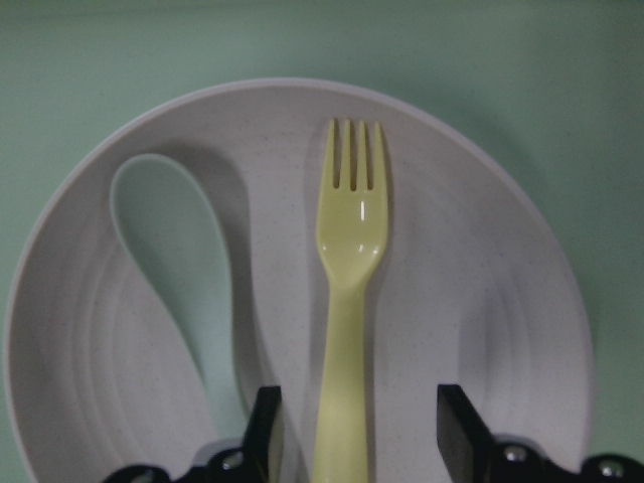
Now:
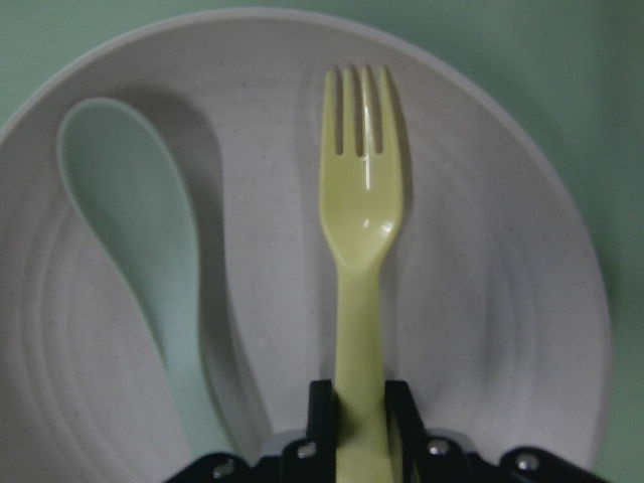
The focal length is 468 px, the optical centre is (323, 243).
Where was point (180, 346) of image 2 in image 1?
[216, 366]
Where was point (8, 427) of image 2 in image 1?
[61, 444]
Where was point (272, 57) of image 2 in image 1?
[292, 115]
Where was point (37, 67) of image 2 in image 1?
[86, 126]
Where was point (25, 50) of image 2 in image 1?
[75, 112]
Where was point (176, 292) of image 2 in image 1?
[211, 318]
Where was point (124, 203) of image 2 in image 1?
[165, 242]
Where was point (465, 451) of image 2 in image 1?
on the gripper
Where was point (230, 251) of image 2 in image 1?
[257, 280]
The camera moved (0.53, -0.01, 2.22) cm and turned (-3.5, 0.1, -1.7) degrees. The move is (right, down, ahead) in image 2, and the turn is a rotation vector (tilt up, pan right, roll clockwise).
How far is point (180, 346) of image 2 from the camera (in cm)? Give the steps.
Match in image 1: (216, 366)
Lens distortion: small
Corrected for the turn = (216, 366) rotated by (3.5, -0.1, 1.7) degrees = (213, 333)
Disparity in x = 213 − 180 = 33 px
Pixels from centre = 213 − 323 = -110 px
Depth = (focal length × move right − pixels from centre × move ahead) ÷ disparity = (468 × 0.53 − (-110) × 2.22) ÷ 33 = (248.04 − (-244.2)) ÷ 33 = 492.24 ÷ 33 = 14.9 cm
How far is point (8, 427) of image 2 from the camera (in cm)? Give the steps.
Match in image 1: (61, 444)
Lens distortion: small
Corrected for the turn = (61, 444) rotated by (3.5, -0.1, 1.7) degrees = (61, 404)
Disparity in x = 61 − 8 = 53 px
Pixels from centre = 61 − 323 = -262 px
Depth = (focal length × move right − pixels from centre × move ahead) ÷ disparity = (468 × 0.53 − (-262) × 2.22) ÷ 53 = (248.04 − (-581.64)) ÷ 53 = 829.68 ÷ 53 = 15.7 cm
